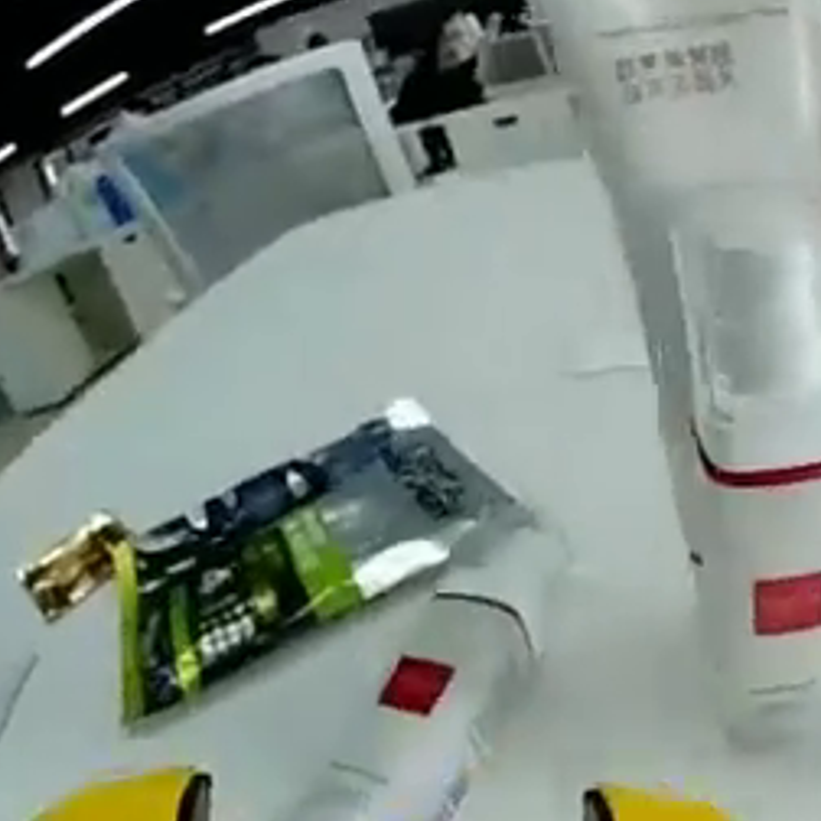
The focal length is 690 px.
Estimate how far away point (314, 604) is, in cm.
23.3
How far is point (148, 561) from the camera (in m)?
0.293
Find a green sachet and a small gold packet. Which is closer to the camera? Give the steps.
Green sachet: at (265, 568), depth: about 26.0 cm
Small gold packet: at (76, 561), depth: about 32.0 cm
Depths: 26.0 < 32.0
Answer: green sachet
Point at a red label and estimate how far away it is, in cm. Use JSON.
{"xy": [418, 682], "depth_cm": 15.5}
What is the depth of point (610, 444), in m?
0.259
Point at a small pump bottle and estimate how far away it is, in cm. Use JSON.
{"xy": [773, 483], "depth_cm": 9.9}
